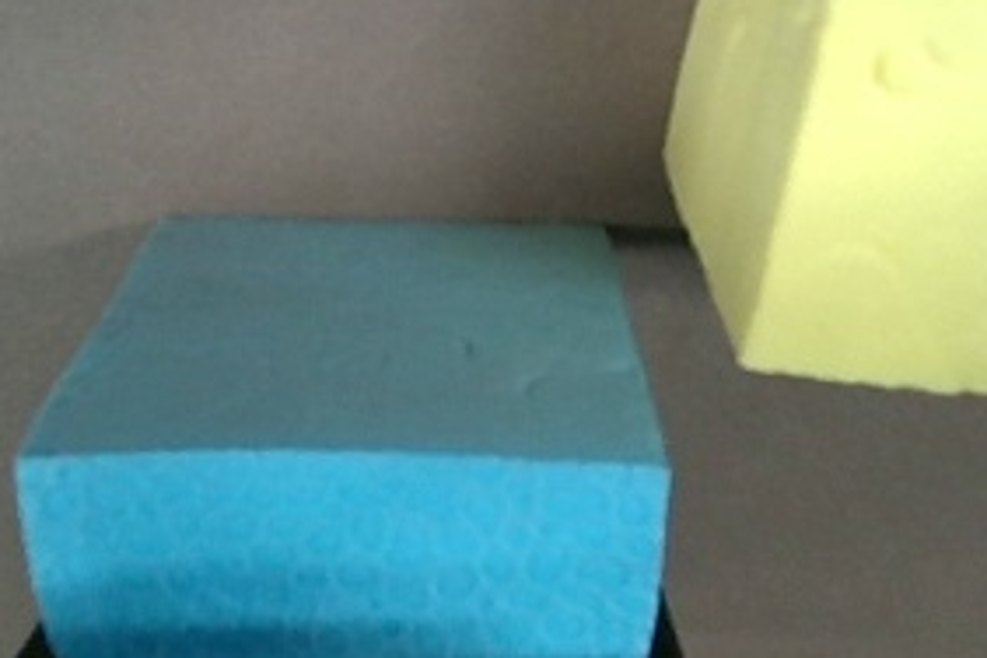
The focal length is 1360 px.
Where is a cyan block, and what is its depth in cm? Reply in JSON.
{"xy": [348, 481], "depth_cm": 12.4}
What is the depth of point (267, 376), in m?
0.14
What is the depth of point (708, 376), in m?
0.18
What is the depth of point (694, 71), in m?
0.16
